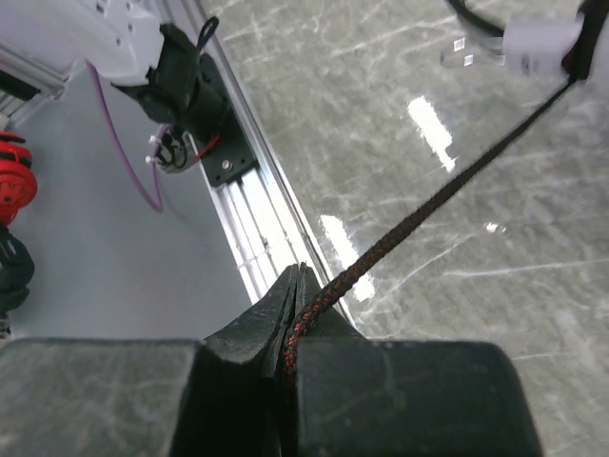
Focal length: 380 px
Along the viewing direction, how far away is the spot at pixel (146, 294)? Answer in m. About 0.497 metres.
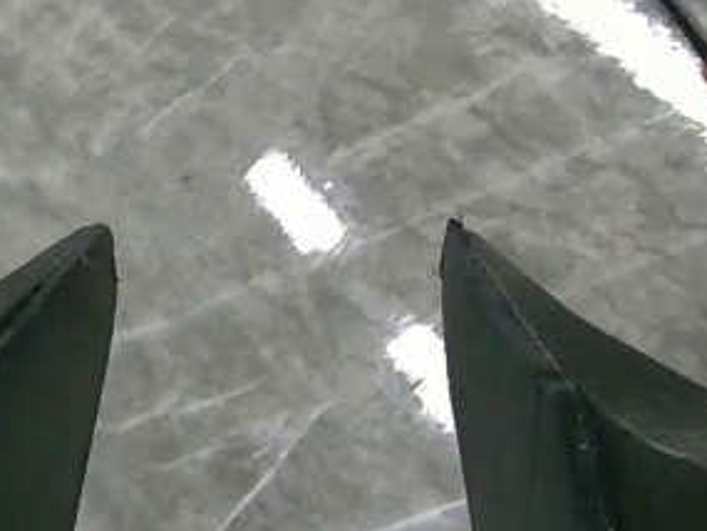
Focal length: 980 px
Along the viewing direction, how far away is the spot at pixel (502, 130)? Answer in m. About 0.282 metres.
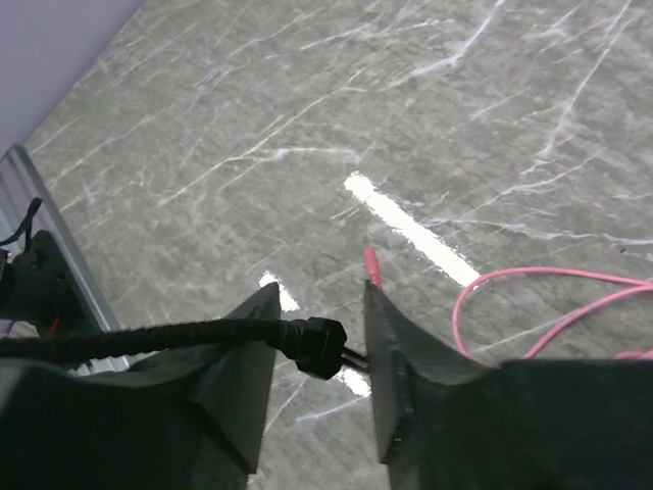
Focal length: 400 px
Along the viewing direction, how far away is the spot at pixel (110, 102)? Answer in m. About 0.565 metres.
